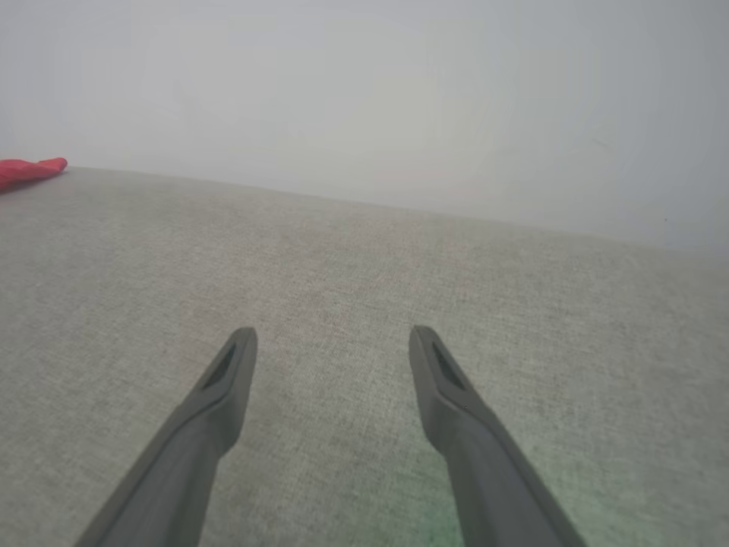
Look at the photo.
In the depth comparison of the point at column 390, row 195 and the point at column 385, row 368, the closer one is the point at column 385, row 368.
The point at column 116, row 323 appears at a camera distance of 17.5 cm.
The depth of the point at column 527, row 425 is 13.9 cm.
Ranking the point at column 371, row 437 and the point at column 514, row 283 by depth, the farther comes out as the point at column 514, row 283.
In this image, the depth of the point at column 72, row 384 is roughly 14.6 cm.
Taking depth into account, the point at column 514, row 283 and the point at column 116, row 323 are 20.6 cm apart.
